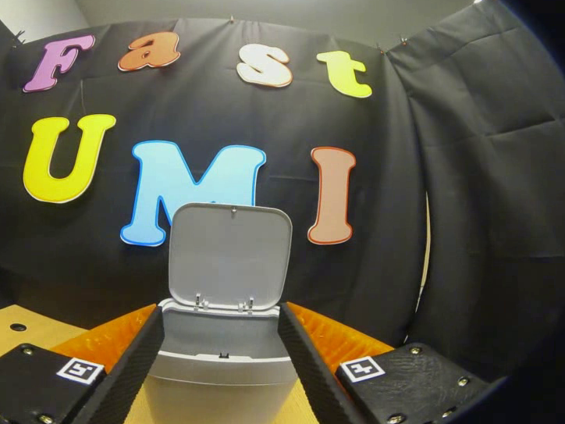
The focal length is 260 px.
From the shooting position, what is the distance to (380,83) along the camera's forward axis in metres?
0.836

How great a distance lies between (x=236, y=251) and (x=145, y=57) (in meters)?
0.795

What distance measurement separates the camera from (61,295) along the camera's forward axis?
48.2cm

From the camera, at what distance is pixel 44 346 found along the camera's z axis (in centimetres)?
33.6

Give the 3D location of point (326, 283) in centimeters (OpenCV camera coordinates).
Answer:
(14.5, 24.9, 73.7)

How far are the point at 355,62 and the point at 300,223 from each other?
78.0 cm

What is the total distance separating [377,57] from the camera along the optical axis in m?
0.870

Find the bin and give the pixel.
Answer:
(222, 397)

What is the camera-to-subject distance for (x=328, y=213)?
2.348ft

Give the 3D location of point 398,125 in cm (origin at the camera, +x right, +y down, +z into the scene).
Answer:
(44.9, -34.5, 80.2)

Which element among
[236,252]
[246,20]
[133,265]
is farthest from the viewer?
[246,20]

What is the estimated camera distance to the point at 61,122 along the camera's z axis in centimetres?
48.2

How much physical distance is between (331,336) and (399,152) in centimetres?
83.5

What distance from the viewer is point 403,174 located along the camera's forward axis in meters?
0.780

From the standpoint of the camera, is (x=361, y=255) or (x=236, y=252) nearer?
(x=236, y=252)

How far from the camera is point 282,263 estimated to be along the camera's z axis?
0.418m

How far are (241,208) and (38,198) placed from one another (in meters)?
0.620

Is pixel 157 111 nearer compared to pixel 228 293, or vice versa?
pixel 228 293
